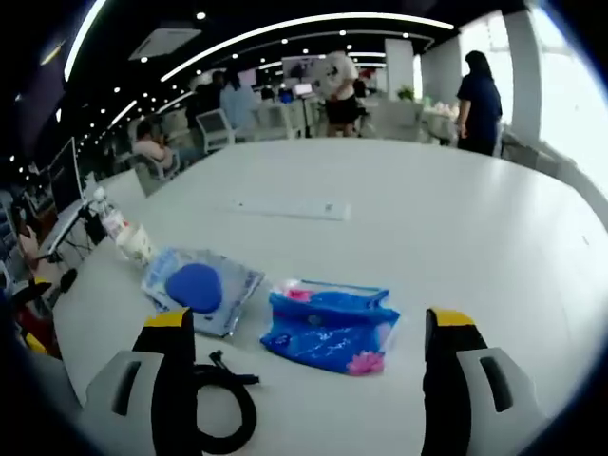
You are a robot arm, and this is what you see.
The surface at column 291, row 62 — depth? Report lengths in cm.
226.3 cm
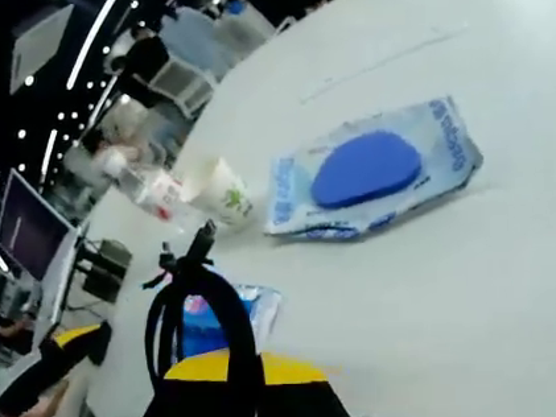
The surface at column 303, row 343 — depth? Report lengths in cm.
20.1 cm
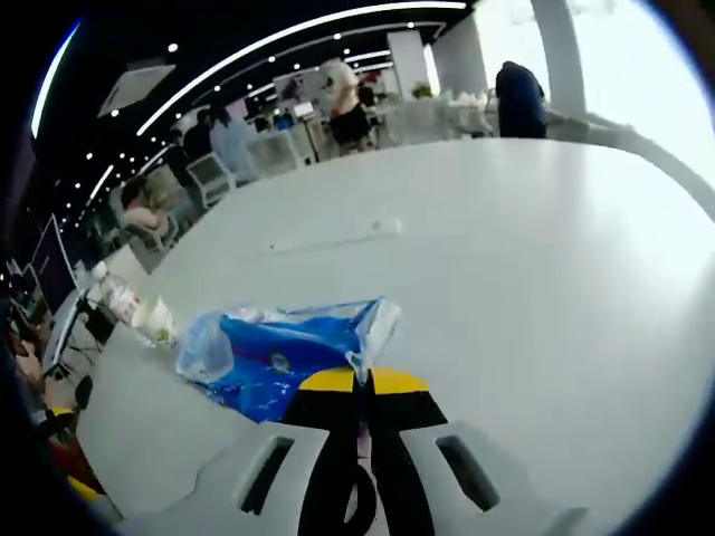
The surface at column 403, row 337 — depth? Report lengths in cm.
22.3 cm
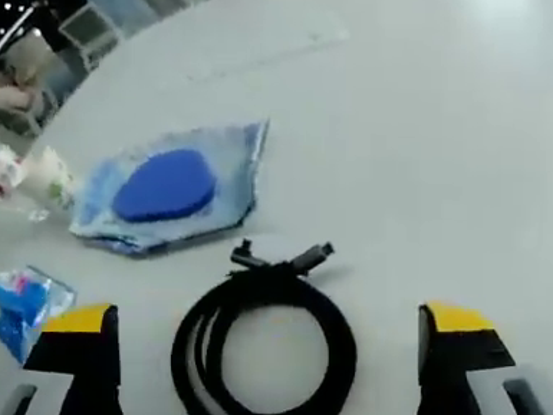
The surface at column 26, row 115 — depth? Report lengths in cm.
175.2 cm
